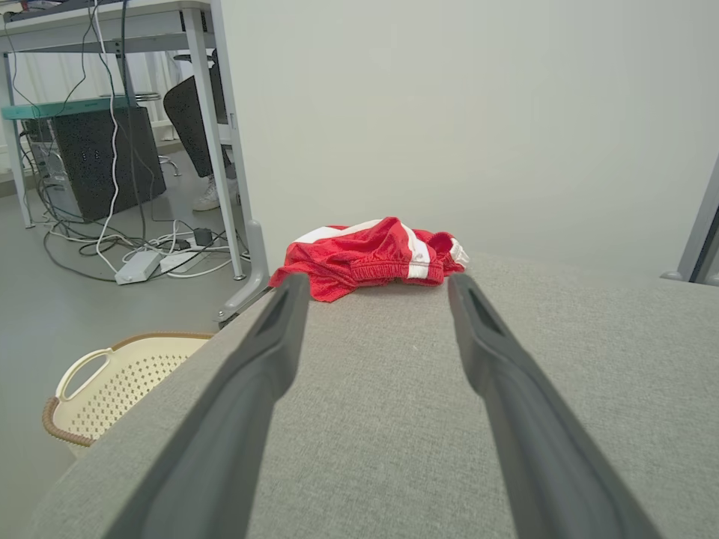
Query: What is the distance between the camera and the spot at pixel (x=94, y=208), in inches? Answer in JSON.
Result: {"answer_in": 68.7}
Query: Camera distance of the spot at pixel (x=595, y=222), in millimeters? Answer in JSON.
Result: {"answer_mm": 674}
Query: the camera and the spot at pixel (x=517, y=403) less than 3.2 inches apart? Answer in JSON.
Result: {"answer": true}
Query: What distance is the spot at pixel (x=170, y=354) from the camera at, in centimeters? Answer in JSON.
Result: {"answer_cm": 77.0}
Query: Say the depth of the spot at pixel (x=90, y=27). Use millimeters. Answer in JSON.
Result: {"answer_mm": 1156}
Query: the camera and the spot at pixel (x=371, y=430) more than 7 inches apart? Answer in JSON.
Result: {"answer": true}
